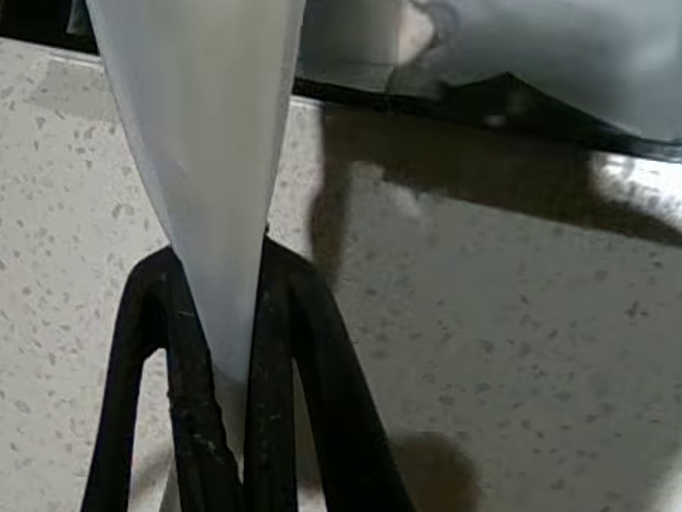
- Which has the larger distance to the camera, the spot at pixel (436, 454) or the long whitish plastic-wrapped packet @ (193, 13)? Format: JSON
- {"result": "spot at pixel (436, 454)"}
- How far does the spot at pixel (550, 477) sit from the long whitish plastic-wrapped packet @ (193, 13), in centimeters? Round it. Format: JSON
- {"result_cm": 22}
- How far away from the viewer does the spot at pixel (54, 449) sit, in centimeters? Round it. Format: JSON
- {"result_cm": 32}
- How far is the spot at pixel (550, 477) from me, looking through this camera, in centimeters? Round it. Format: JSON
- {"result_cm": 28}
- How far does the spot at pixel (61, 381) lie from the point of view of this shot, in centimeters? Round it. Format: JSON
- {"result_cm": 32}
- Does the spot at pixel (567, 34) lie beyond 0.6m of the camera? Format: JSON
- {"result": false}
